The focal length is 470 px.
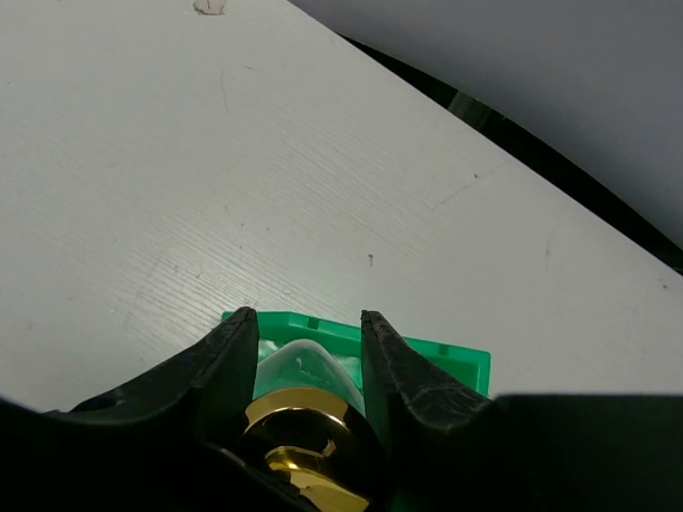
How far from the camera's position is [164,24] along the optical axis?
15.83 inches

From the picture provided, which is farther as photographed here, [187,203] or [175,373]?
[187,203]

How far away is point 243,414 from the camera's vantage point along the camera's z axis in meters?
0.11

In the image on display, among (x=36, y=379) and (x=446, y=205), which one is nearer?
(x=36, y=379)

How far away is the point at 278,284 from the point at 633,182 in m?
0.37

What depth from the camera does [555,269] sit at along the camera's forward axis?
44.4 centimetres

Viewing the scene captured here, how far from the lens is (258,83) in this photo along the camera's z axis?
1.350ft

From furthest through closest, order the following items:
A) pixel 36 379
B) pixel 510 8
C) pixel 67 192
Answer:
pixel 510 8
pixel 67 192
pixel 36 379

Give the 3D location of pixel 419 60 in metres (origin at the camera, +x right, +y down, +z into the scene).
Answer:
(0.077, -0.194, 0.471)

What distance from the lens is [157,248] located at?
1.170ft

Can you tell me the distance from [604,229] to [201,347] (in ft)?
1.53

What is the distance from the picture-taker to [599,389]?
0.43 m

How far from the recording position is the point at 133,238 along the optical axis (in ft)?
1.16

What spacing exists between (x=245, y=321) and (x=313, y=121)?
1.042 feet

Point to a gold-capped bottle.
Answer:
(300, 438)

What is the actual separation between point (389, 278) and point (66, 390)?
10.16 inches

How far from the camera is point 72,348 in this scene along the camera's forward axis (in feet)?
1.07

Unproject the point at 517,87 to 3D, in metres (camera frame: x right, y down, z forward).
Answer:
(0.166, -0.159, 0.451)
